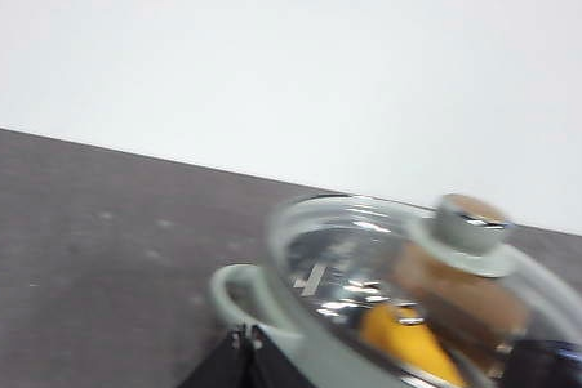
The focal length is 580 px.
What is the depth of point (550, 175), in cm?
98.7
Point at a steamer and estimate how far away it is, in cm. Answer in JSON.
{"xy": [340, 369], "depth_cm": 30.2}
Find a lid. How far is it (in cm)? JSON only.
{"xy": [444, 303], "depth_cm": 40.0}
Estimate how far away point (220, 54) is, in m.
0.782
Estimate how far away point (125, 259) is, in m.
0.563
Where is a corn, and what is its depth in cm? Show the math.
Pixel: (407, 343)
Edges: (368, 310), (453, 363)
Span in the image = sqrt((453 - 368)^2 + (363 - 310)^2) = 100 px
Actual span ≈ 7.4 cm
Depth = focal length * actual span / span in the image = 580 * 7.4 / 100 = 42.9 cm
